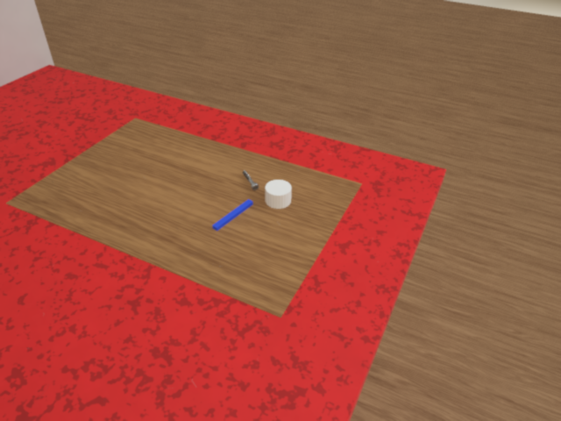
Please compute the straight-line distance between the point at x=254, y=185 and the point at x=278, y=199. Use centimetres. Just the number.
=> 5.4
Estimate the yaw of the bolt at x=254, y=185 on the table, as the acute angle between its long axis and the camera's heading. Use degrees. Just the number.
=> 27
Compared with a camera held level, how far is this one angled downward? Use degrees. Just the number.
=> 40
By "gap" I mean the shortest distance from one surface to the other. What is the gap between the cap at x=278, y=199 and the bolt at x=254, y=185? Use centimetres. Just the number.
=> 2.0
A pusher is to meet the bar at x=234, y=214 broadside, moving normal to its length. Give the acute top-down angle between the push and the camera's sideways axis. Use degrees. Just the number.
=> 38
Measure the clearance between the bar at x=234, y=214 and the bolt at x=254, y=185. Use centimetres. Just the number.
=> 2.6
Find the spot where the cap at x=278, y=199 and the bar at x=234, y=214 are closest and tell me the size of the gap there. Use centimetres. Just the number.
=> 1.9
